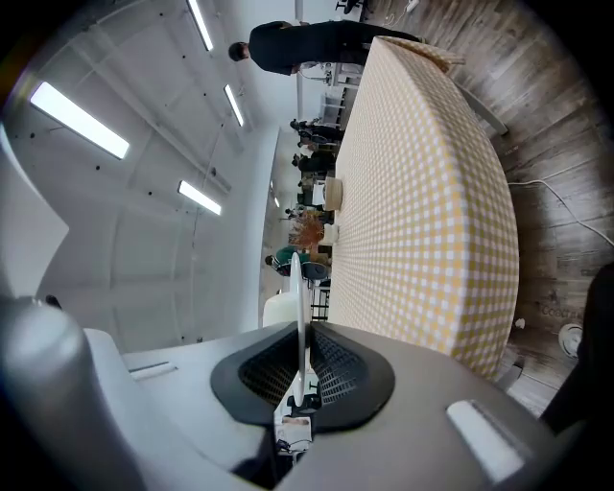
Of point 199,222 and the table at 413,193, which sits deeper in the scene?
point 199,222

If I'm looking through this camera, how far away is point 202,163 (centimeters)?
267.0

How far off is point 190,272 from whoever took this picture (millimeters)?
2930

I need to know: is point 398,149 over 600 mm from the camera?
no

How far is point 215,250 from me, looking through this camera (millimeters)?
3792

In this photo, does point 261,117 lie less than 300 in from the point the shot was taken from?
yes

